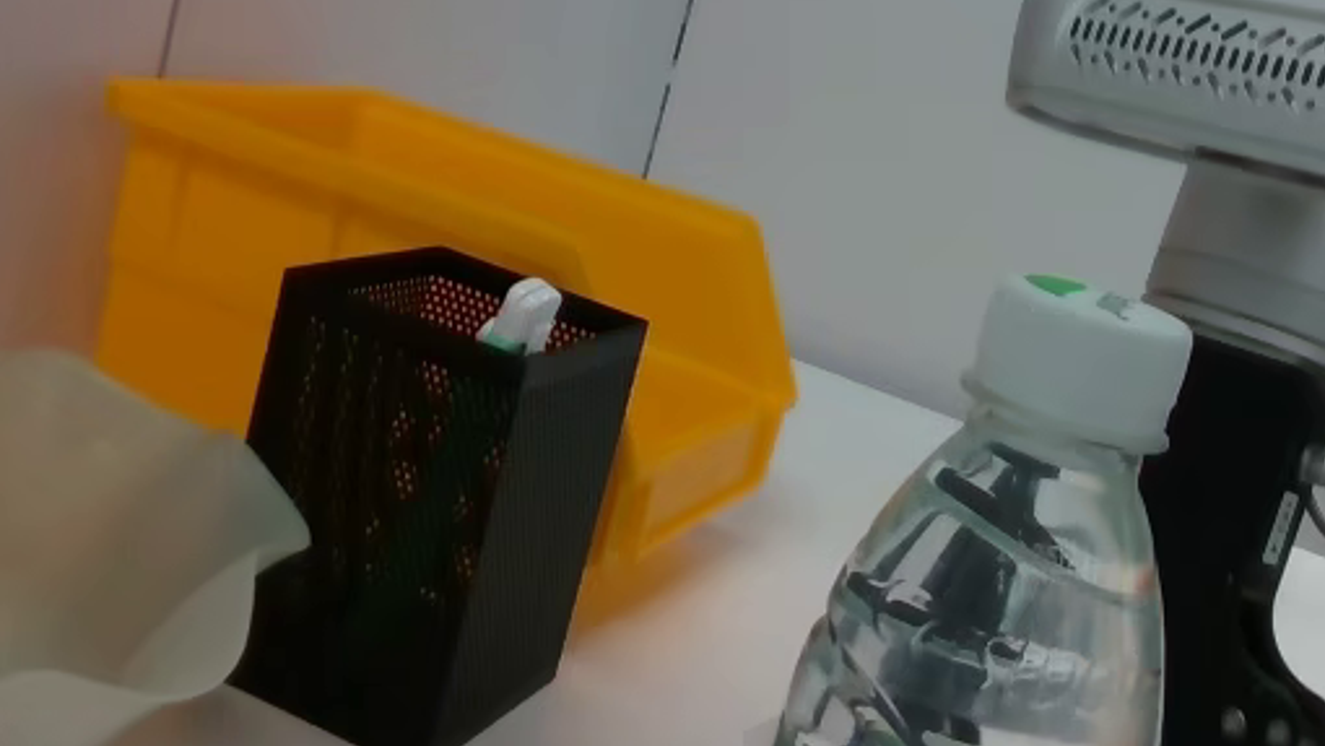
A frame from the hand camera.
### Give your best guess for how wide the pen holder located at [442, 461] is.
(A) 5.6 in (B) 3.6 in
B

### How long is the pen holder located at [442, 461] please?
(A) 5.2 in (B) 7.6 in
A

### distance camera the bottle located at [985, 648]
(A) 13.1 in (B) 9.1 in
B

### Quick one: depth of the pen holder located at [442, 461]?
(A) 25.1 in (B) 15.3 in
B

